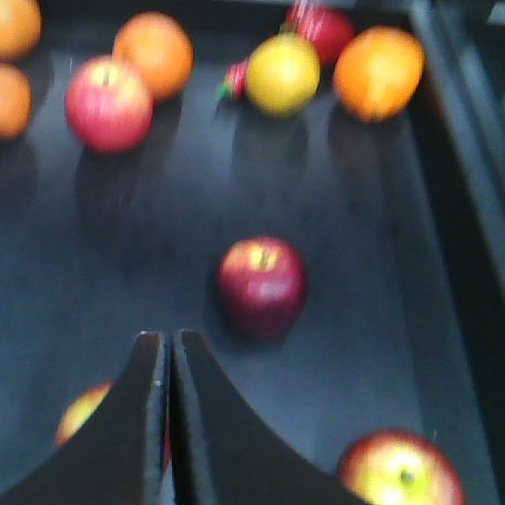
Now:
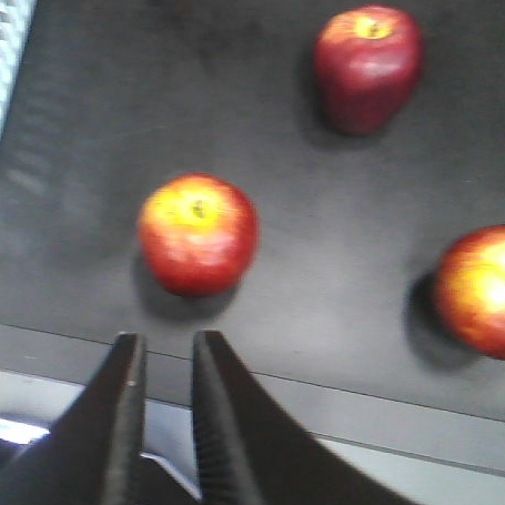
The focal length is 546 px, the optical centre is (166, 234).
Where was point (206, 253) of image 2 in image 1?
hidden
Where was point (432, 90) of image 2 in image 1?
[320, 304]
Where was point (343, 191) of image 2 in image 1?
[251, 396]
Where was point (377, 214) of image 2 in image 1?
[283, 418]
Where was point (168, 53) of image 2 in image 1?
[92, 268]
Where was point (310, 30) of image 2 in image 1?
[216, 251]
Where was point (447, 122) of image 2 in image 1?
[335, 332]
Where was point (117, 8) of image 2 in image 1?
[49, 229]
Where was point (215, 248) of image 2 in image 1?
hidden
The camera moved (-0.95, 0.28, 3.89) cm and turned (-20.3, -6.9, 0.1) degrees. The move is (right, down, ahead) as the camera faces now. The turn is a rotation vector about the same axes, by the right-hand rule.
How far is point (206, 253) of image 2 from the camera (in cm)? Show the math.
Match in image 1: hidden, so can't triangulate
Depth by eye ~ 32.4 cm
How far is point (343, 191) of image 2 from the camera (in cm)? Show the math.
Match in image 1: (251, 396)
Lens distortion: small
Without the rotation = (251, 396) rotated by (20.3, 6.9, -0.1) degrees = (316, 199)
Disparity in x = 316 - 343 = -27 px
Pixels from centre = 316 - 166 = 150 px
Depth = (focal length * move right - pixels from centre * move ahead) / disparity = (546 * (-0.95) - 150 * 3.89) / (-27) = (-518.7 - 583.5) / (-27) = -1102.2 / (-27) = 40.8 cm
